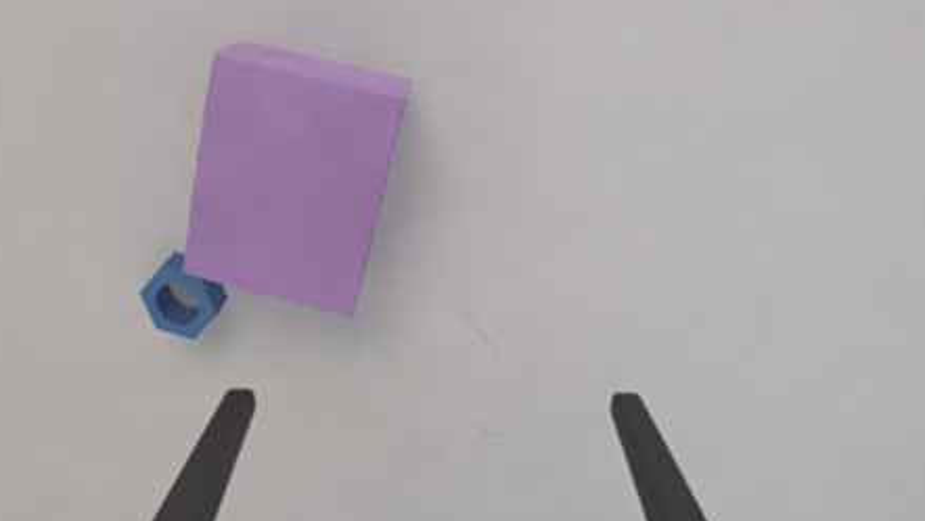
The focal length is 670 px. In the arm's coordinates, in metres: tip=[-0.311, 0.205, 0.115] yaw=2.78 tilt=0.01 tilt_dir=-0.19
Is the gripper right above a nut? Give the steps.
Nut: at (172, 308)
Where the gripper would land: (438, 249)
Gap right in the picture ~ -0.096 m
Gap up in the picture ~ -0.023 m
Picture right, in the arm's axes = (cos(yaw), sin(yaw)) = (cos(2.78), sin(2.78)) = (-0.935, 0.354)
Picture up, in the arm's axes = (-sin(yaw), cos(yaw)) = (-0.354, -0.935)
Move = gap right * picture right + gap up * picture up = -0.096 * (-0.935, 0.354) + (-0.023) * (-0.354, -0.935) = (0.098, -0.012) m
Goal = tip + move = (-0.311, 0.205) + (0.098, -0.012) = (-0.213, 0.193) m
Length of the move = sqrt(0.098**2 + (-0.012)**2) = 0.099 m
Lined up (within 0.02 m)? 0.099 >= 0.02, so no
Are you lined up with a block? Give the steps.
Block: at (291, 174)
Where the gripper would land: (438, 249)
Gap right in the picture ~ -0.041 m
Gap up in the picture ~ 0.035 m
Picture right, in the arm's axes = (cos(yaw), sin(yaw)) = (cos(2.78), sin(2.78)) = (-0.935, 0.354)
Picture up, in the arm's axes = (-sin(yaw), cos(yaw)) = (-0.354, -0.935)
Move = gap right * picture right + gap up * picture up = -0.041 * (-0.935, 0.354) + 0.035 * (-0.354, -0.935) = (0.026, -0.047) m
Goal = tip + move = (-0.311, 0.205) + (0.026, -0.047) = (-0.285, 0.158) m
Length of the move = sqrt(0.026**2 + (-0.047)**2) = 0.054 m
Lined up (within 0.02 m)? 0.054 >= 0.02, so no
